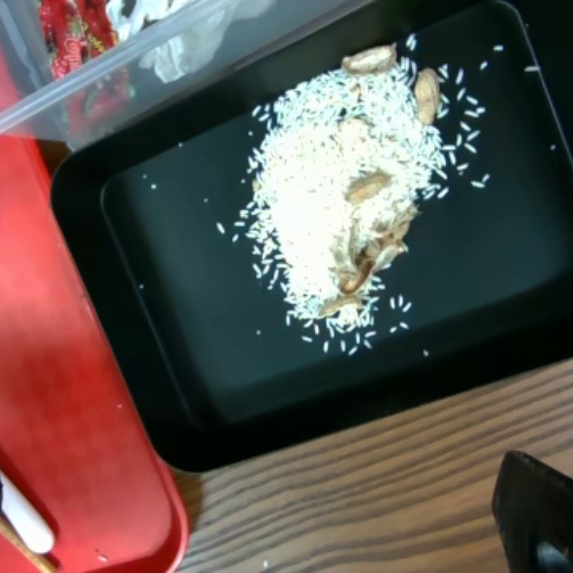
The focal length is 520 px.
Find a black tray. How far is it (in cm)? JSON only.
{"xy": [535, 276], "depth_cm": 27.1}
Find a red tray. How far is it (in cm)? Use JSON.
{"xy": [8, 323], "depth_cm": 33.4}
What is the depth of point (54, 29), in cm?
28.8
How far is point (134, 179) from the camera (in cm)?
30.5
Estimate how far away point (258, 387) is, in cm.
30.9
